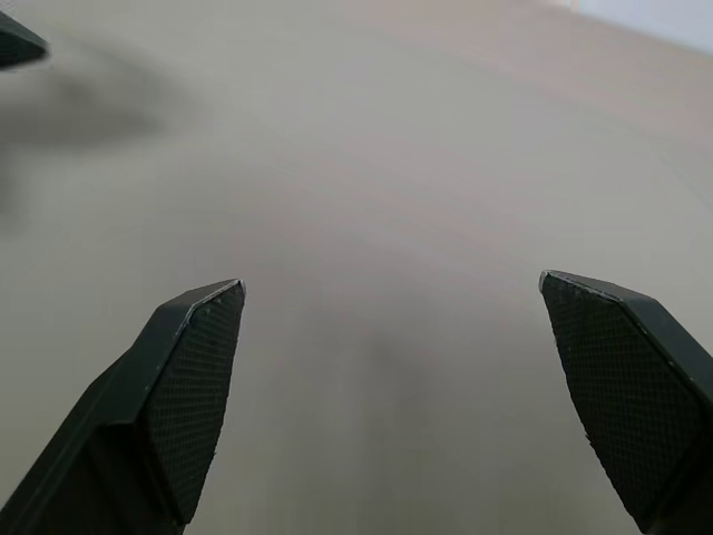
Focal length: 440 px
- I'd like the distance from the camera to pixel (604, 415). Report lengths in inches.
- 3.0 inches
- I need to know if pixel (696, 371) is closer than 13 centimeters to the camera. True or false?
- true
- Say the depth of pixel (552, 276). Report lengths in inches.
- 3.9 inches
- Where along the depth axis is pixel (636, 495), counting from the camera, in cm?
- 6.8 centimeters
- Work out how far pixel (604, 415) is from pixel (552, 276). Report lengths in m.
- 0.032 meters
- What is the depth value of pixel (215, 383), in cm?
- 8.3 centimeters
